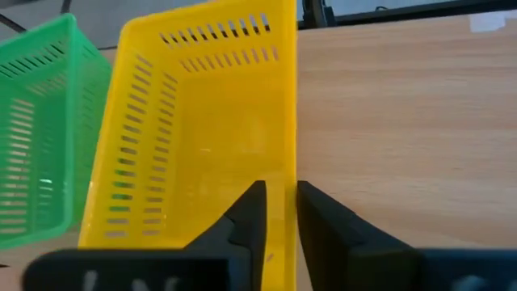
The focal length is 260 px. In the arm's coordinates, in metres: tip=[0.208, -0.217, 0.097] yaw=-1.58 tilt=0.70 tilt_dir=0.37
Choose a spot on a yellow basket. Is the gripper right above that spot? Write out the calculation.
Yellow basket: pixel (198, 132)
Where the gripper would land: (303, 202)
Error right in the picture ≈ -0.081 m
Error up in the picture ≈ 0.056 m
Picture right, in the arm's axes = (cos(yaw), sin(yaw)) = (cos(-1.58), sin(-1.58)) = (-0.009, -1.000)
Picture up, in the arm's axes = (-sin(yaw), cos(yaw)) = (1.000, -0.009)
Move = error right × picture right + error up × picture up = -0.081 × (-0.009, -1.000) + 0.056 × (1.000, -0.009) = (0.057, 0.080) m
Target = tip + move = (0.208, -0.217) + (0.057, 0.080) = (0.265, -0.137) m
Distance to move = √(0.057² + 0.080²) = 0.098 m
Lined up (within 0.02 m)? 0.098 ≥ 0.02, so no
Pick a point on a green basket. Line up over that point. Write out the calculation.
Green basket: pixel (54, 67)
Where the gripper would land: (303, 202)
Error right in the picture ≈ -0.213 m
Error up in the picture ≈ 0.120 m
Picture right, in the arm's axes = (cos(yaw), sin(yaw)) = (cos(-1.58), sin(-1.58)) = (-0.009, -1.000)
Picture up, in the arm's axes = (-sin(yaw), cos(yaw)) = (1.000, -0.009)
Move = error right × picture right + error up × picture up = -0.213 × (-0.009, -1.000) + 0.120 × (1.000, -0.009) = (0.122, 0.212) m
Target = tip + move = (0.208, -0.217) + (0.122, 0.212) = (0.330, -0.005) m
Distance to move = √(0.122² + 0.212²) = 0.245 m
Lined up before the move (within 0.02 m)? 0.245 ≥ 0.02, so no
